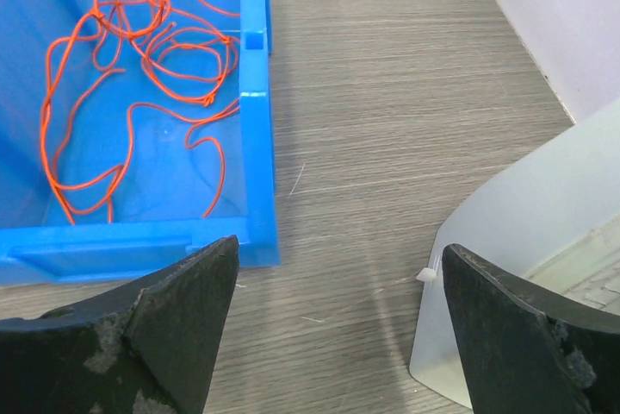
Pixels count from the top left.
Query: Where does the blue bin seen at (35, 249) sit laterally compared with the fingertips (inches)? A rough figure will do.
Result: Just about 5 inches left.
